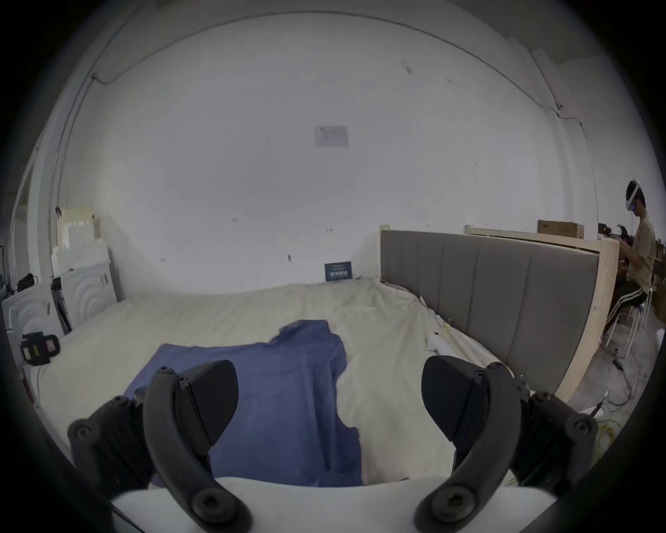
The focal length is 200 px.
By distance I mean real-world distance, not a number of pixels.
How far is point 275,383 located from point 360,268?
100.4cm

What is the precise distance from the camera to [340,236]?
1.26m

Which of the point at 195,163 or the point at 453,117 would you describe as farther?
the point at 453,117

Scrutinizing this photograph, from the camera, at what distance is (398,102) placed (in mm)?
1113

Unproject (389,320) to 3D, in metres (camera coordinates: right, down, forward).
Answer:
(0.198, 0.185, 0.656)

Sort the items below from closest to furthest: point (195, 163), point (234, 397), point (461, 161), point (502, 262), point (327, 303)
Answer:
point (234, 397) < point (502, 262) < point (327, 303) < point (195, 163) < point (461, 161)

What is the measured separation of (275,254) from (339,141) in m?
0.86

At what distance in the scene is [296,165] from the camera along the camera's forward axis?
1134mm

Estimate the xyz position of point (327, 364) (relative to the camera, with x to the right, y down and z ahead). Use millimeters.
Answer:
(-15, 252, 474)

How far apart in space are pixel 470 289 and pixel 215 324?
36.03 inches

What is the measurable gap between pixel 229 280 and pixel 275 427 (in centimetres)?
110.6

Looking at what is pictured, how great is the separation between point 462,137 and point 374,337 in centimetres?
179.6

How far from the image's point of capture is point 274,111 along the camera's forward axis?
1024 millimetres

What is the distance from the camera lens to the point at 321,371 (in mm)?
448

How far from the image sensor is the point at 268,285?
4.103ft

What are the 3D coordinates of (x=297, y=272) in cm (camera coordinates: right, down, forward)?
(-22.9, 3.7, 126.5)

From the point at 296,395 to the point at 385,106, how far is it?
1.72 metres

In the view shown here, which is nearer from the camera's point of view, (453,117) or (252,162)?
(252,162)

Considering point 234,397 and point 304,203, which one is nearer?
point 234,397

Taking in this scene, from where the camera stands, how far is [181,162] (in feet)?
3.24

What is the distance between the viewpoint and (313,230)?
48.51 inches

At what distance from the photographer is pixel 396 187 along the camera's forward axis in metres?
1.25

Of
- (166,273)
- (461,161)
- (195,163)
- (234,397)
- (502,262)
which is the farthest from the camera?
(461,161)
